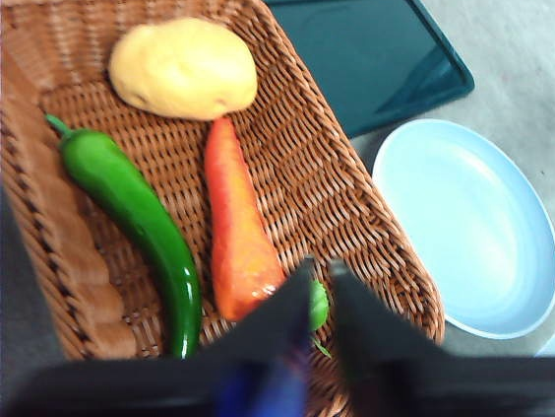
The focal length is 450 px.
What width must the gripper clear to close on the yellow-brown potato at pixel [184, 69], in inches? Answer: Close to 2.6 inches.
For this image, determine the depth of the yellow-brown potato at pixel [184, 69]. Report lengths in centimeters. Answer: Estimated at 27.7 centimeters.
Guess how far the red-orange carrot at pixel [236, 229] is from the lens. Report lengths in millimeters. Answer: Approximately 268 millimeters.
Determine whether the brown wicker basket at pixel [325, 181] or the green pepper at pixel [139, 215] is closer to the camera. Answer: It's the green pepper.
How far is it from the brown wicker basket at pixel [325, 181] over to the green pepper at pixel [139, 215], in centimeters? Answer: It's about 12.3 centimeters.
